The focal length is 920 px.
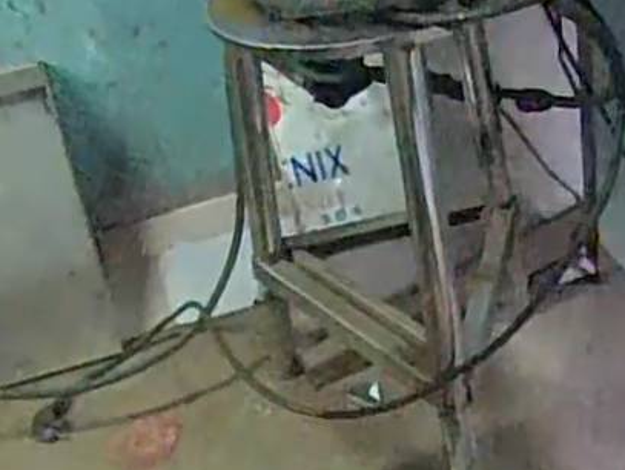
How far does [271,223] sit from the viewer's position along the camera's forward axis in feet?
3.77

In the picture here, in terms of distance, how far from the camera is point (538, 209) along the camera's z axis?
1309 mm

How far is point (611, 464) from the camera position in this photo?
111.3 cm

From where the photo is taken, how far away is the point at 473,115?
1189mm

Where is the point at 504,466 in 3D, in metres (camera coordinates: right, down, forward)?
(0.236, 0.279, 1.147)

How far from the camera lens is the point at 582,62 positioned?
0.87 m

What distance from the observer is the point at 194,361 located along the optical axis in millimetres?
1352

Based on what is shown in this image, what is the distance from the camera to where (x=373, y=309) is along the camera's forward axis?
3.485 feet

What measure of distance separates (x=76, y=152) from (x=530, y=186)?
0.66m

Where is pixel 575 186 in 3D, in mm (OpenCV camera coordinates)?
(343, -63, 1178)

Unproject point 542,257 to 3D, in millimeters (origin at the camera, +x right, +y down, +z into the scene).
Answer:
(335, 31, 1325)

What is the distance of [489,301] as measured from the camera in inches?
50.18

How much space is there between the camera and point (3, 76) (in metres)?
1.27
